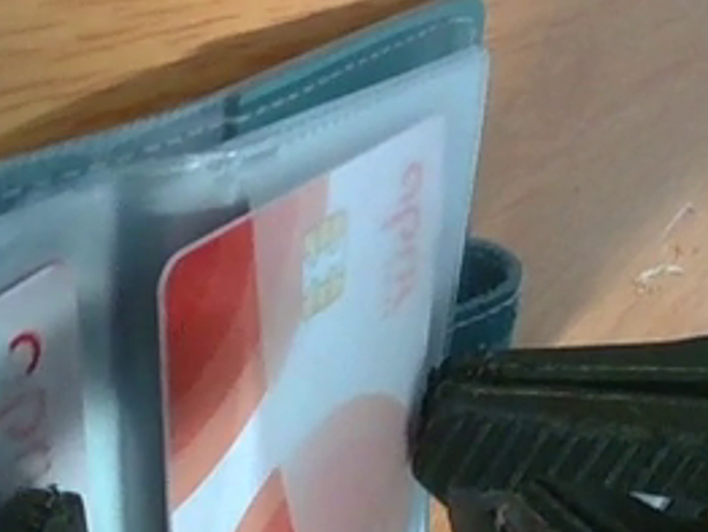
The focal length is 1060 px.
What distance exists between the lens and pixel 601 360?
0.15 metres

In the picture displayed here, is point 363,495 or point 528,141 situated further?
point 528,141

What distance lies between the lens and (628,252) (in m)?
0.27

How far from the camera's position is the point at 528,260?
0.686ft

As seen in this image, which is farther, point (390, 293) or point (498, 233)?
point (498, 233)

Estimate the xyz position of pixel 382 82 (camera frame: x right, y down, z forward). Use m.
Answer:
(0.003, -0.022, 0.126)

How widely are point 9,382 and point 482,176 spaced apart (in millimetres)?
105

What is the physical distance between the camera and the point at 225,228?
0.10 m

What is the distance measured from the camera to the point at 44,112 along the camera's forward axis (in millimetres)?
91

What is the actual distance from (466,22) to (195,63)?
0.05 metres

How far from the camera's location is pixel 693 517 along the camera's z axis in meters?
0.18

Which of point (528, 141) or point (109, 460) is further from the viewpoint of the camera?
point (528, 141)

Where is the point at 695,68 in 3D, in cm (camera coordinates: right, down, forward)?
(8.7, -5.1, 27.5)

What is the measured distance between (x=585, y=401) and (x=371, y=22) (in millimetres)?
59

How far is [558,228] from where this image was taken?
8.65 inches

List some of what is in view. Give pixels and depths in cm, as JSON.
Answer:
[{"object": "card", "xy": [295, 430], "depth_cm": 12.5}]

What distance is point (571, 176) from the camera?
0.22m
